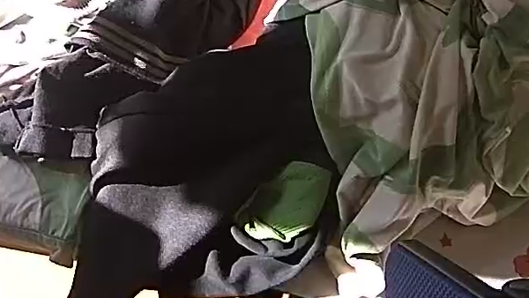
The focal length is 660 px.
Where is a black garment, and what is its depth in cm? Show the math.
Position in the image: (189, 151)
Edges: (91, 195), (324, 146)
Size in the image = √((324 − 91)² + (195 − 146)²) = 238 px
Actual size ≈ 19.5 cm
Depth = focal length × actual size / size in the image = 660 × 19.5 / 238 = 54.1 cm
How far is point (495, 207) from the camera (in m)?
0.526
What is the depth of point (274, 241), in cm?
51.1
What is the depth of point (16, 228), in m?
0.558
